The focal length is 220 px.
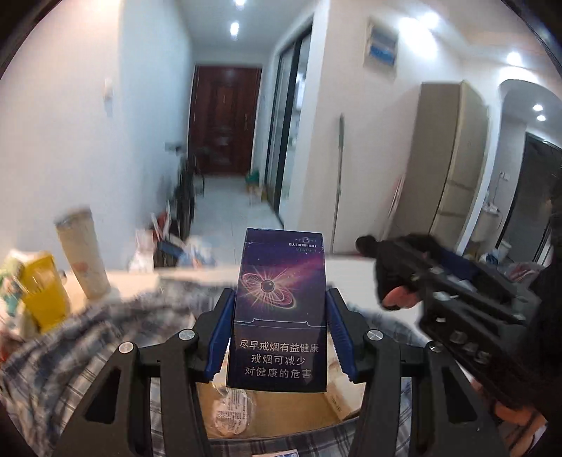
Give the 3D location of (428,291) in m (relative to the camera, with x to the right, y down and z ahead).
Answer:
(0.078, 0.029, 0.092)

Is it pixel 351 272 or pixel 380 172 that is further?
pixel 380 172

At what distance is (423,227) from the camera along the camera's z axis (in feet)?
4.856

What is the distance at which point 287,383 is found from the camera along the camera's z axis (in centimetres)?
8.8

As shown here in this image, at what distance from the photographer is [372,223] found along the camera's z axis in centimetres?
178.3

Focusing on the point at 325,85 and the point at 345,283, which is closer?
the point at 345,283

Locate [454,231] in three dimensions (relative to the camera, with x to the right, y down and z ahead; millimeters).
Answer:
(1512, -50, 1427)

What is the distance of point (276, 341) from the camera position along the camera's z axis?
0.098 metres

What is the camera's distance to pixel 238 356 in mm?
93

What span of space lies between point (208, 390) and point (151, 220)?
1.938 metres

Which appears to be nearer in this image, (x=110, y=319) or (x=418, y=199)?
(x=110, y=319)

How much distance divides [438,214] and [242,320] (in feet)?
5.710

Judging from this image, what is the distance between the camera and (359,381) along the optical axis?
62 millimetres

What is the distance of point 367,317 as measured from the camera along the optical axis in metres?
0.337

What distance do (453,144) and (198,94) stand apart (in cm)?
380.3

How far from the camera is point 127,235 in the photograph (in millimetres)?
1228

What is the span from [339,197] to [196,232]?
1398mm

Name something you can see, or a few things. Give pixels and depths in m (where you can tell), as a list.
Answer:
- plaid cloth [70, 352]
- tall cup [83, 253]
- open cardboard box [281, 415]: 0.203 m
- purple cigarette pack [279, 309]: 0.108 m
- yellow container [42, 299]
